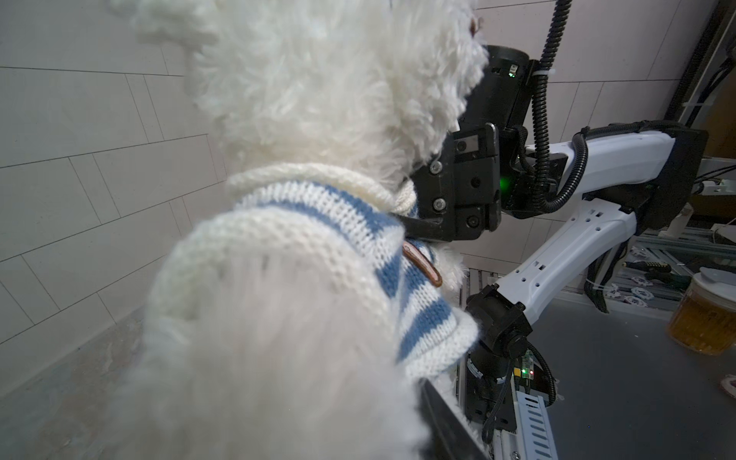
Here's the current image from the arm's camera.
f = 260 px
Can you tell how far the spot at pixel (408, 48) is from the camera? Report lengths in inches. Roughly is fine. Approx. 3 in
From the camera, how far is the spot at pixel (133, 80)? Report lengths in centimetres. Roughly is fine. Approx. 56 cm
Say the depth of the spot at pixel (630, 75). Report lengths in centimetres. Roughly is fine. Approx. 48 cm
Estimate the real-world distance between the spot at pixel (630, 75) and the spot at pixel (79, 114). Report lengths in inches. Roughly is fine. Approx. 41 in
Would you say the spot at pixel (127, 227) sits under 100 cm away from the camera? Yep
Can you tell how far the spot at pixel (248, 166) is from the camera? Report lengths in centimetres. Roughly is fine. Approx. 8 cm
